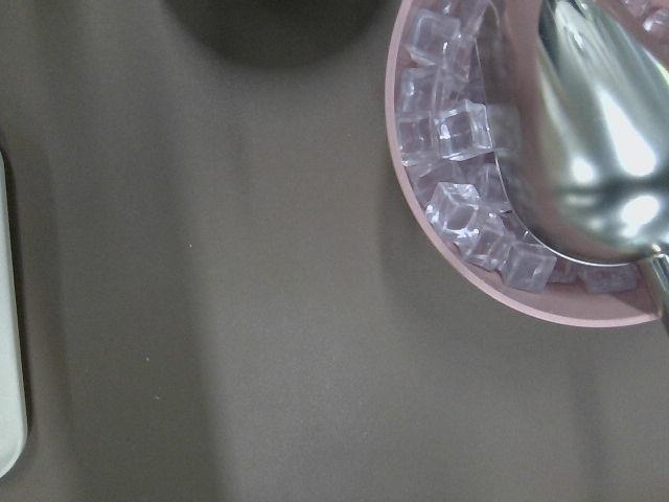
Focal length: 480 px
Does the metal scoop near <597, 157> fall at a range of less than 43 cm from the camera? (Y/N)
Y

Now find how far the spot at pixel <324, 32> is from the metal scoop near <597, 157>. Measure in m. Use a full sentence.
The spot at pixel <324, 32> lies at a distance from the metal scoop near <597, 157> of about 0.166 m.

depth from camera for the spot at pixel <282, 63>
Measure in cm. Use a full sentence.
Along the camera's viewing axis, the spot at pixel <282, 63> is 28.3 cm out.

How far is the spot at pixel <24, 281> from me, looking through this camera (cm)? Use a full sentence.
The estimated depth of the spot at pixel <24, 281> from the camera is 28.6 cm.

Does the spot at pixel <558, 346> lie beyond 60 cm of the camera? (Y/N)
N

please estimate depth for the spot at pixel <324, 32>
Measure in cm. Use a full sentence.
Looking through the camera, the spot at pixel <324, 32> is about 28.2 cm away.

